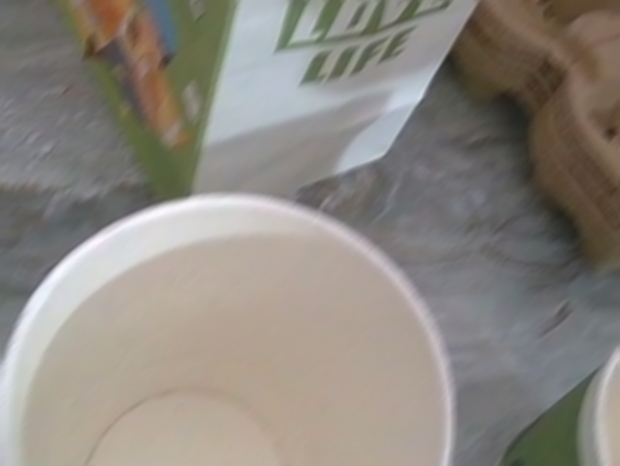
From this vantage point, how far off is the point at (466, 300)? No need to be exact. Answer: About 363 mm
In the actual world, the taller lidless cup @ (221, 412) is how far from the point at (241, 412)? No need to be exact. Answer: About 6 mm
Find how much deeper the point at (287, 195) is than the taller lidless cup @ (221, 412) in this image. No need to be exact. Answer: About 106 mm
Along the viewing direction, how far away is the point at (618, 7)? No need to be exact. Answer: About 383 mm
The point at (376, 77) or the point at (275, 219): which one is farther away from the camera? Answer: The point at (376, 77)
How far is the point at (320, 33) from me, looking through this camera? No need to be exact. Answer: About 255 mm
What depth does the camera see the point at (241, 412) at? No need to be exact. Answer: About 262 mm
